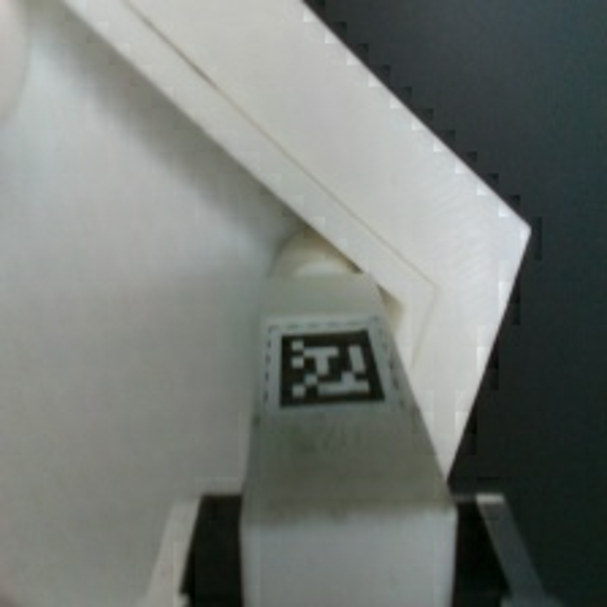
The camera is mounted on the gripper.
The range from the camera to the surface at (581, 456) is 16.9 centimeters.
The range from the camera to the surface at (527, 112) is 14.5 centimeters.
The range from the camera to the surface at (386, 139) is 11.4 centimeters.
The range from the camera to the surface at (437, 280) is 12.2 centimeters.
